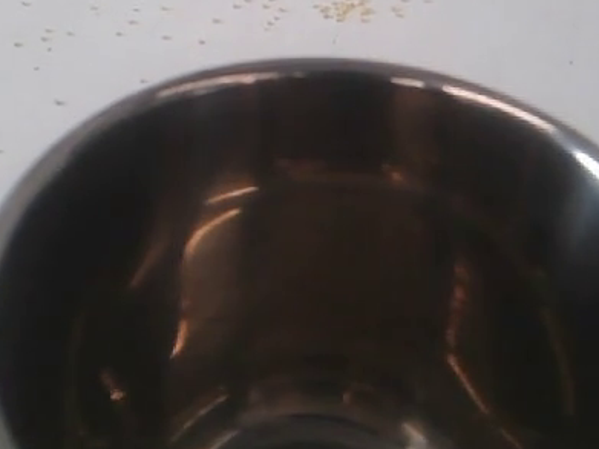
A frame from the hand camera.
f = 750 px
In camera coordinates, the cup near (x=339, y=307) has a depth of 12.7 centimeters.
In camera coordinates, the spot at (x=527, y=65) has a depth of 18.6 centimeters.
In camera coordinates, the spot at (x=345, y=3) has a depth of 21.3 centimeters.
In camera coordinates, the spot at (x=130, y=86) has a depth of 20.6 centimeters.
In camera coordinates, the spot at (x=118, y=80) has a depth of 20.8 centimeters.
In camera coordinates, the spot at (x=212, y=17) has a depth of 21.9 centimeters.
